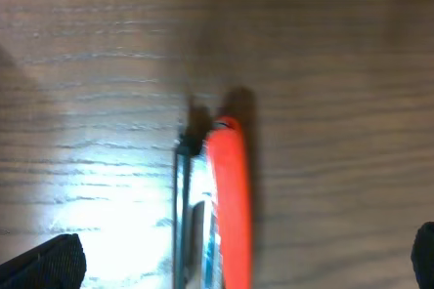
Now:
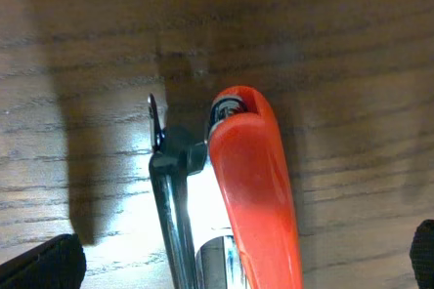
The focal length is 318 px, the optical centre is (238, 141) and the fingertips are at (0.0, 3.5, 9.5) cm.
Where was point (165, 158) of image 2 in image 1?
[182, 147]
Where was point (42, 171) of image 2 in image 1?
[106, 153]
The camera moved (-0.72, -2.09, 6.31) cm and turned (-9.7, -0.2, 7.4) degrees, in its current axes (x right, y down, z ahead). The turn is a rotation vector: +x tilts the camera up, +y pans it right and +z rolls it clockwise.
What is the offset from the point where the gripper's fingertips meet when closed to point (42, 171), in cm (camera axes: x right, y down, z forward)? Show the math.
Same point in image 1: (106, 153)
Lens distortion: small
With the camera's turn undone = (106, 153) rotated by (9.7, 0.2, -7.4) degrees = (106, 116)
Parallax in x = 106 - 42 = 64 px
Pixels from centre = 106 - 238 = -132 px
Depth = (focal length × move right - pixels from centre × move ahead) / parallax = (318 × (-0.72) - (-132) × 6.31) / 64 = (-228.96 - (-832.92)) / 64 = 603.96 / 64 = 9.4 cm
Right of the camera = (x - centre x) × depth / focal length = (42 - 238) × 9.4 / 318 = -5.8 cm
Down from the camera = (y - centre y) × depth / focal length = (171 - 141) × 9.4 / 318 = 0.9 cm
From the fingertips = (right, down, depth) - fingertips = (-5.8, 0.9, 9.4) - (0.0, 3.5, 9.5) = (-5.8, -2.6, -0.1) cm
If I closed now, would that point be between the fingertips? no
